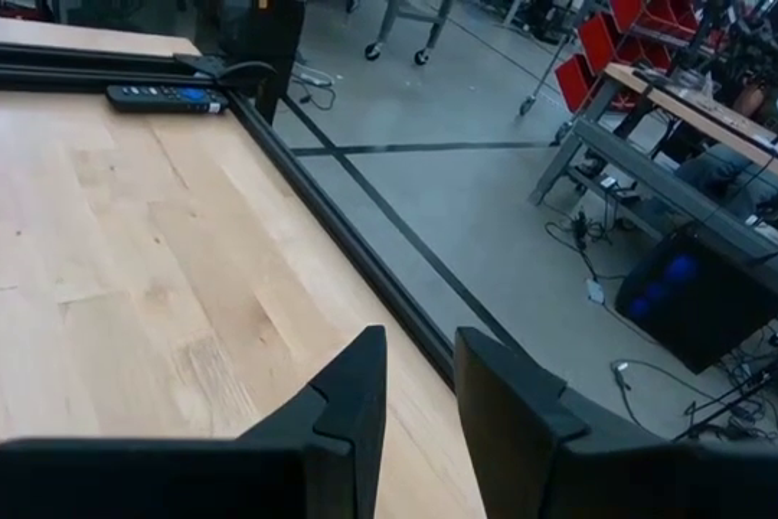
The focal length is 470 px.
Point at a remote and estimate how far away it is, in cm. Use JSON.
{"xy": [137, 100], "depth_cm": 53.1}
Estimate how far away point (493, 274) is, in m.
2.08
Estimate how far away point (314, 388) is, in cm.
7.2
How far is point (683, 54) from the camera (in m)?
2.40
